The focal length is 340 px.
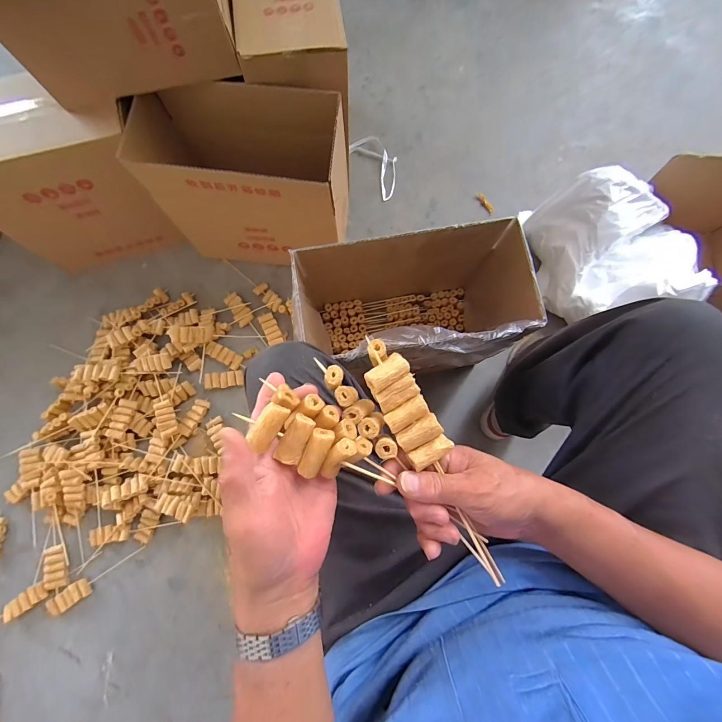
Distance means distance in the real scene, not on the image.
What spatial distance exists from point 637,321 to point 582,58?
111.4 cm

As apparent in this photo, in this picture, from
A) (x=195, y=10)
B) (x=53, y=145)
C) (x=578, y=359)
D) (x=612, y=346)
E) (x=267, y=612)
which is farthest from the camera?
(x=53, y=145)

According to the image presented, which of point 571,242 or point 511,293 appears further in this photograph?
point 571,242

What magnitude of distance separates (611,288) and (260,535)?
0.865 m

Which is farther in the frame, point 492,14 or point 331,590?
point 492,14

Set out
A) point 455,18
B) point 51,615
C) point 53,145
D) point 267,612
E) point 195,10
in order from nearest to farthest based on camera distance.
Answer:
point 267,612
point 195,10
point 53,145
point 51,615
point 455,18

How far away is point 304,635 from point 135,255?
99.1 centimetres

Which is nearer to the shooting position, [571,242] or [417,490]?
[417,490]

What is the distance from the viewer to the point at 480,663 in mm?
245

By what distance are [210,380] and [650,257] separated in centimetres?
102.4

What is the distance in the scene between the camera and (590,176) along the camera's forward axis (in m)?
0.684

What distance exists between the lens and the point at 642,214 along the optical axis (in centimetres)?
69.0

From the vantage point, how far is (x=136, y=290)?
3.068 feet

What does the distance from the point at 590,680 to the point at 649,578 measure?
9.9 cm

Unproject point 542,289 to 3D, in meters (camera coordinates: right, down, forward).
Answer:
(0.456, -0.181, 0.846)

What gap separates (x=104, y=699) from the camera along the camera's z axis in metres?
0.685

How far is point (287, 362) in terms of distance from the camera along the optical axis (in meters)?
0.387

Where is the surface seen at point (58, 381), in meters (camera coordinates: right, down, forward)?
(-0.719, 0.049, 0.800)

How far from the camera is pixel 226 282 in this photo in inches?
34.81

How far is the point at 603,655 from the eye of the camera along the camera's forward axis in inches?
8.71

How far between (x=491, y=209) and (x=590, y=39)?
0.626 metres

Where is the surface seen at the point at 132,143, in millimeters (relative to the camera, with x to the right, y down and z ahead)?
(-408, -389, 600)

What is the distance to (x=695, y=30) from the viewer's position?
96.2cm
